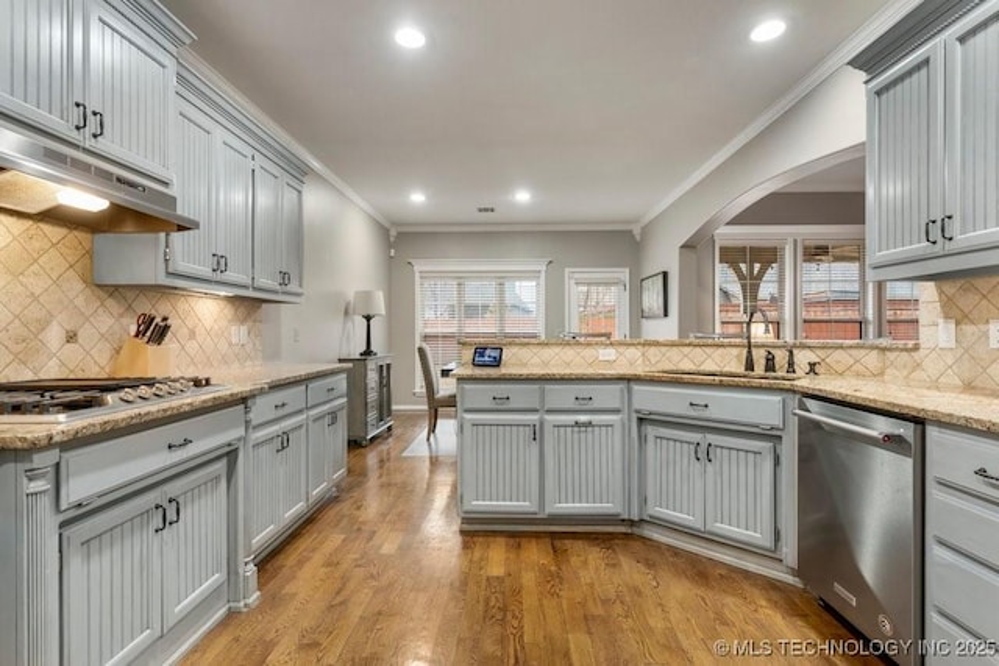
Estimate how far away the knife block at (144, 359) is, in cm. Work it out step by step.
Edges: (111, 363), (172, 363)
Real size: about 27.6 cm
Size in pixels = 172 - 111 = 61 px
Focal length: about 520 px
Depth = focal length * real size / size in pixels = 520 * 27.6 / 61 = 235.3 cm
